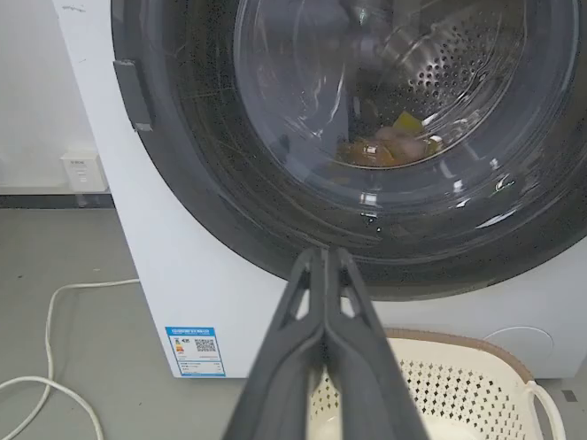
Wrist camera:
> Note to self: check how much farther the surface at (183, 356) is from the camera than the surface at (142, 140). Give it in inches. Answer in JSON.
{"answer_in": 8.4}
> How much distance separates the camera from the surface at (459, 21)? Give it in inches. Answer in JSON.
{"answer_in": 15.7}
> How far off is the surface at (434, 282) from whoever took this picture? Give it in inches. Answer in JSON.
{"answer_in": 18.3}
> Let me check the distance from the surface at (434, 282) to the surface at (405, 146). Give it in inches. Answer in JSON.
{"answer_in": 6.1}
